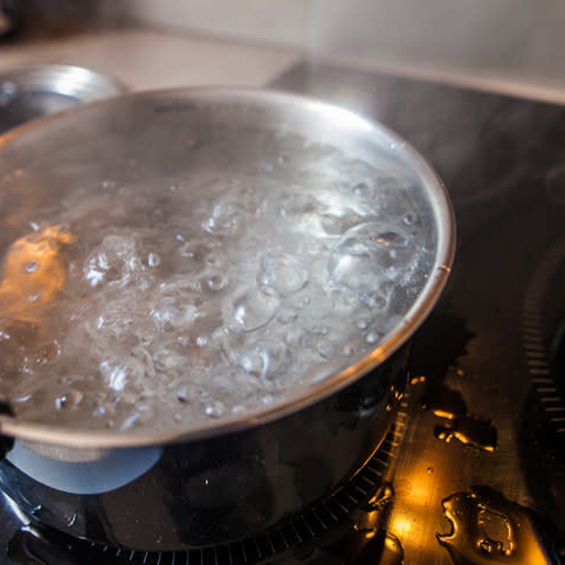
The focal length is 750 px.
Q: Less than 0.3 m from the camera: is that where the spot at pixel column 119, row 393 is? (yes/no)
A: yes
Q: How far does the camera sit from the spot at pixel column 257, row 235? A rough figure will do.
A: The spot at pixel column 257, row 235 has a depth from the camera of 0.29 m.
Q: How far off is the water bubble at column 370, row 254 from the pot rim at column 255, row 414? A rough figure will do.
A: Measured in 3D, the distance from the pot rim at column 255, row 414 to the water bubble at column 370, row 254 is 0.10 m.
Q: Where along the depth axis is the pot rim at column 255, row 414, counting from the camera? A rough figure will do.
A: Seen from the camera, the pot rim at column 255, row 414 lies at a depth of 0.19 m.
